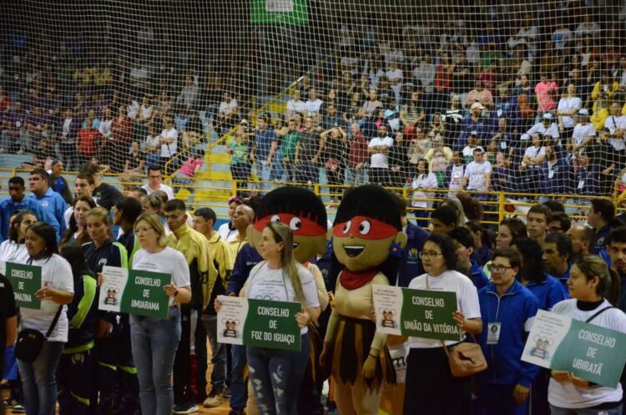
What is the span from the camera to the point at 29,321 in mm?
5902

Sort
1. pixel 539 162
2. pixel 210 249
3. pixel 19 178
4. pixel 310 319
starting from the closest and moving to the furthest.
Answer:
pixel 310 319
pixel 210 249
pixel 19 178
pixel 539 162

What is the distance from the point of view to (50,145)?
16672mm

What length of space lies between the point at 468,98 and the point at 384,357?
8.35 metres

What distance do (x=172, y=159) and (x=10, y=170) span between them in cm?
273

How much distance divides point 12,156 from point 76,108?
1.42 meters

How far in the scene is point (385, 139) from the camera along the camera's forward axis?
12.9 m

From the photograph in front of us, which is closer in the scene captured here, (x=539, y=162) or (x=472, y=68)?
(x=539, y=162)

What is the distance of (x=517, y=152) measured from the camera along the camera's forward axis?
12.1m

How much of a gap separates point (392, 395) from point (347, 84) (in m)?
9.49

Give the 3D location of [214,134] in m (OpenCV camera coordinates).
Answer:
(-1.64, -1.22, 15.56)

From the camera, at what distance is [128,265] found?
21.3 ft

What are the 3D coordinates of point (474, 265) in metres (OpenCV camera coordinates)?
(1.02, 0.36, 5.91)

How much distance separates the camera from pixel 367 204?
5.89 metres

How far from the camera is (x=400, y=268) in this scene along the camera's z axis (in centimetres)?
594

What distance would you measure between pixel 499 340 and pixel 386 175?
7.49m

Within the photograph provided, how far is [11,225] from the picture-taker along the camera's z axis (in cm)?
644

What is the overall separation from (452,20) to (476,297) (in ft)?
35.8

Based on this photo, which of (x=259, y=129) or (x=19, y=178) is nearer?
(x=19, y=178)

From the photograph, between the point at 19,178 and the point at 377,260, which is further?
the point at 19,178

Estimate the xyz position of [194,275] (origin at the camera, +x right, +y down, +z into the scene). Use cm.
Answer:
(-86, 50, 682)

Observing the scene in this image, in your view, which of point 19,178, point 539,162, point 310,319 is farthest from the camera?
point 539,162

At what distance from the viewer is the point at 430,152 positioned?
41.2 ft
